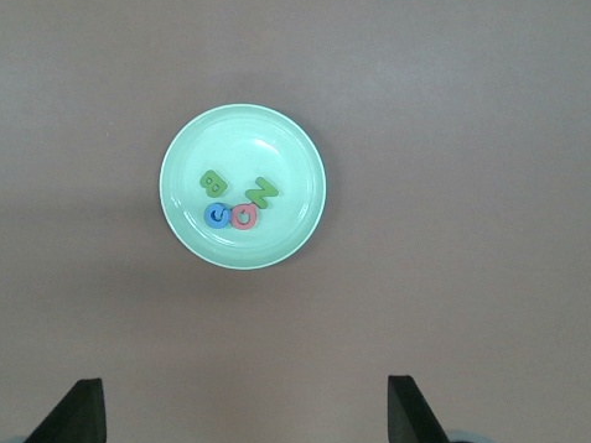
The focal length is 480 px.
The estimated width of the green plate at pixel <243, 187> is 19.7 cm.
